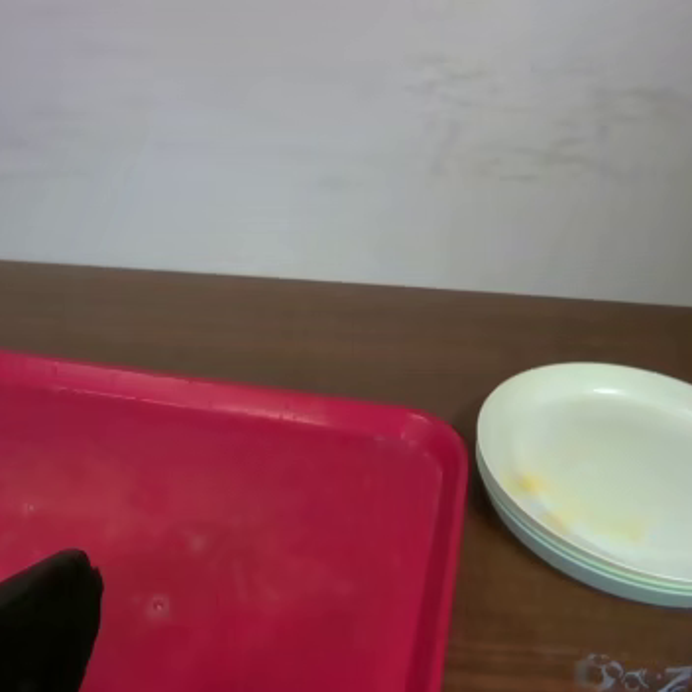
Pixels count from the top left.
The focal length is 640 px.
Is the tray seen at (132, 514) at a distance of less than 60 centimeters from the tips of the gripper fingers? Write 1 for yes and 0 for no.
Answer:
1
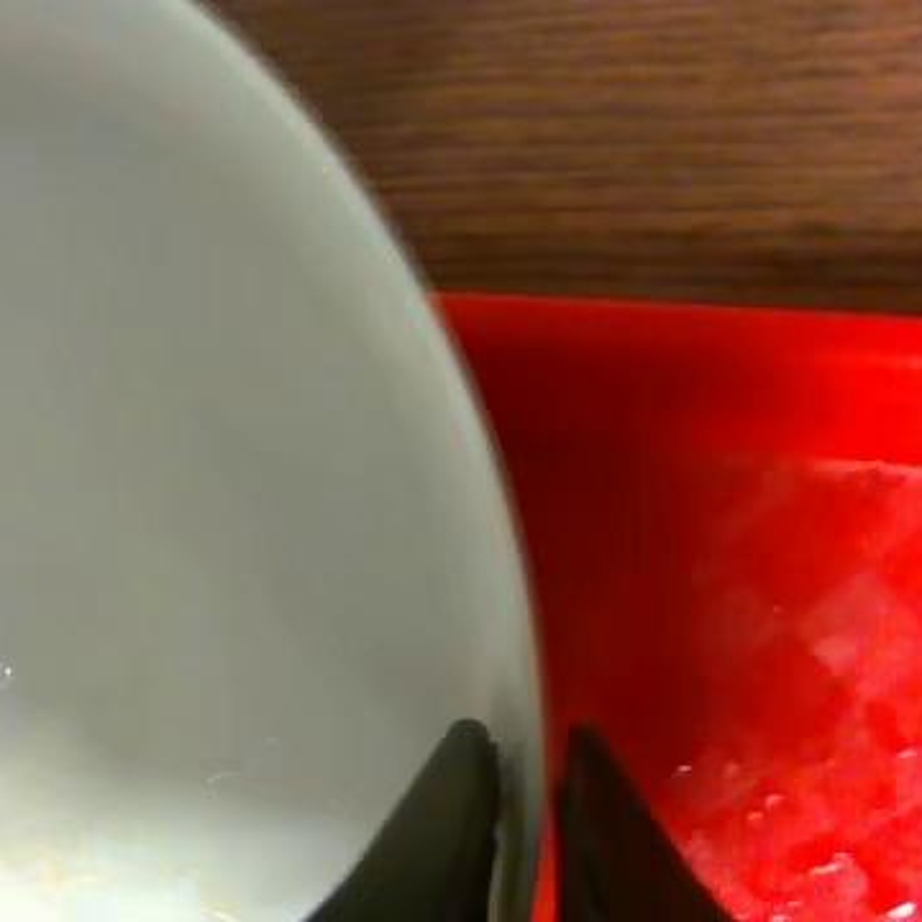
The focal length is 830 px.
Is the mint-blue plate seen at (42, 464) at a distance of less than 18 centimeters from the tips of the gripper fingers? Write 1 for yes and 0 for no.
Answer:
1
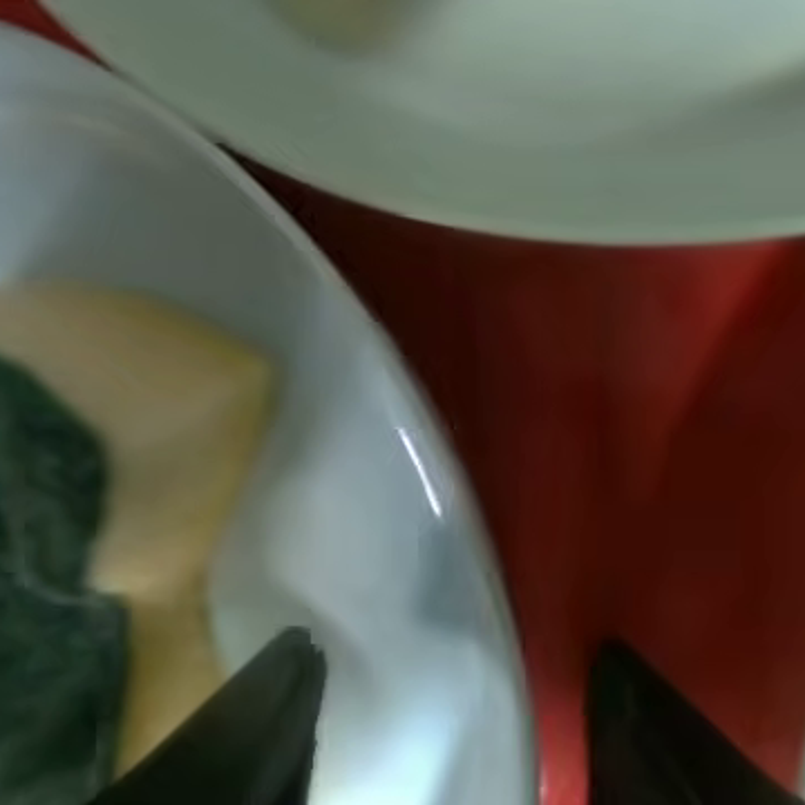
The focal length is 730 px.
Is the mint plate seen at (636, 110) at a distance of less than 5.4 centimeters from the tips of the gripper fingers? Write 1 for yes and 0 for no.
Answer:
0
